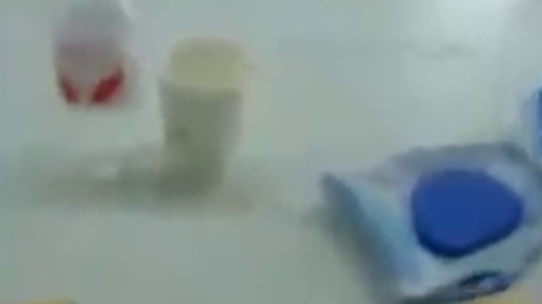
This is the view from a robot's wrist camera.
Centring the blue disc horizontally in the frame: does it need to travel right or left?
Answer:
Left
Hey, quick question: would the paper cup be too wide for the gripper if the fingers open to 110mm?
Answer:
No
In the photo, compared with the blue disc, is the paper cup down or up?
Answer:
Up
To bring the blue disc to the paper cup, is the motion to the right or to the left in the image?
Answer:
Left
